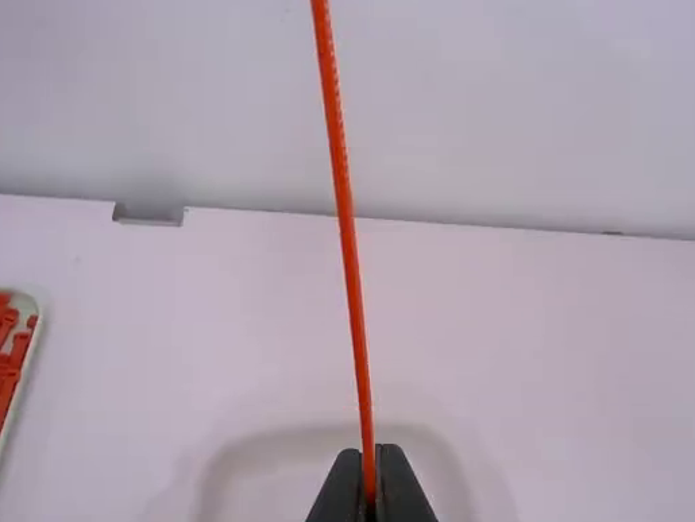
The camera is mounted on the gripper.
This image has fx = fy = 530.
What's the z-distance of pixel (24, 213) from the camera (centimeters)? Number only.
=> 51.0
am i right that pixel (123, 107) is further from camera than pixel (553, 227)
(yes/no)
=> No
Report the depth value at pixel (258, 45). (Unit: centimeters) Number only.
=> 46.9
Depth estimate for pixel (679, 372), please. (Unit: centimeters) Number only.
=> 51.7
